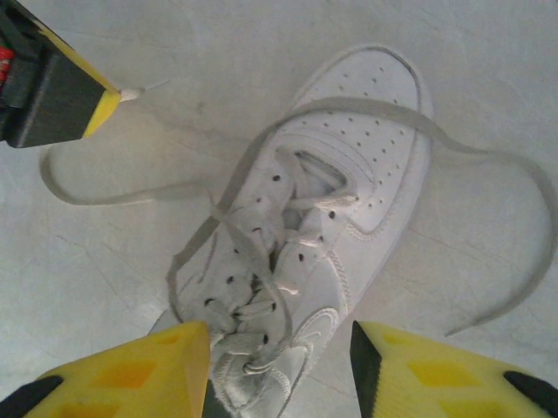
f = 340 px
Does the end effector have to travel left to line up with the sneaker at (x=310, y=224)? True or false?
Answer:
false
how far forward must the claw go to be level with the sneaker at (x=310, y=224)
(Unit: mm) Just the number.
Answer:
74
